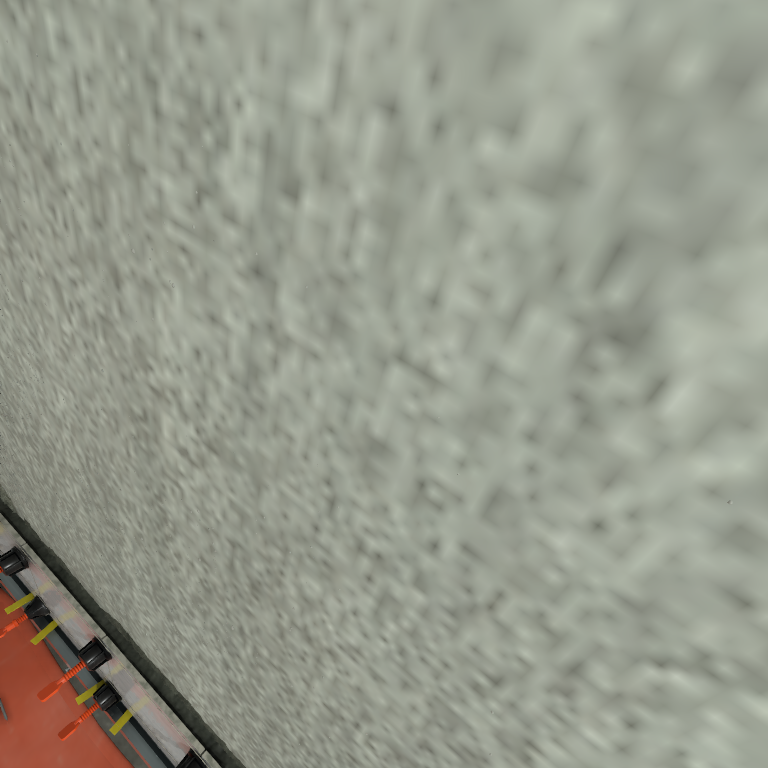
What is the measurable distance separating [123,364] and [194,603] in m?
0.240

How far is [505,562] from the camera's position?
0.624 ft

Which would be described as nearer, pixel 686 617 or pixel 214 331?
pixel 686 617

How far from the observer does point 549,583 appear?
182mm

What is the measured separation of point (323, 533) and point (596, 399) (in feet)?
0.559

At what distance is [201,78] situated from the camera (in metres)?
0.180

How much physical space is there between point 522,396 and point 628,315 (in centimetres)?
4.2

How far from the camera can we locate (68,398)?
1.319 feet

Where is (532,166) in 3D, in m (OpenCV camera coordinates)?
(0.040, -0.059, 0.127)

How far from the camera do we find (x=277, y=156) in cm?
17.5

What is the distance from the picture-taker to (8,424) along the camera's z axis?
55.0cm

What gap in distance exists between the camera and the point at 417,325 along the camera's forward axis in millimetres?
169

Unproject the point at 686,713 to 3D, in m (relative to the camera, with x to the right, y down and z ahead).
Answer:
(0.109, 0.119, 0.169)

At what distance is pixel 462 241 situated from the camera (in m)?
0.147

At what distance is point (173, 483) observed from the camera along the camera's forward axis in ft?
1.139

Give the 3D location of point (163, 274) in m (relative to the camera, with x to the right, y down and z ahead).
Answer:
(-0.116, -0.058, 0.247)

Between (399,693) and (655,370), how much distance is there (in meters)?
0.250

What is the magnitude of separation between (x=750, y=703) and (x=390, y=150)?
0.214 m

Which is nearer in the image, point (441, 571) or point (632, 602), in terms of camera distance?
point (632, 602)

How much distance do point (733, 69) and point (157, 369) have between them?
294mm

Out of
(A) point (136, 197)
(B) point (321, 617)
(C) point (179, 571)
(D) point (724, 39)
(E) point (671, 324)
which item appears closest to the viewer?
(D) point (724, 39)

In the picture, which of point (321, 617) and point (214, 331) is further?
point (321, 617)

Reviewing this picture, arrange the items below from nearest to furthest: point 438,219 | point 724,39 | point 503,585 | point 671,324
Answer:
point 724,39, point 671,324, point 438,219, point 503,585
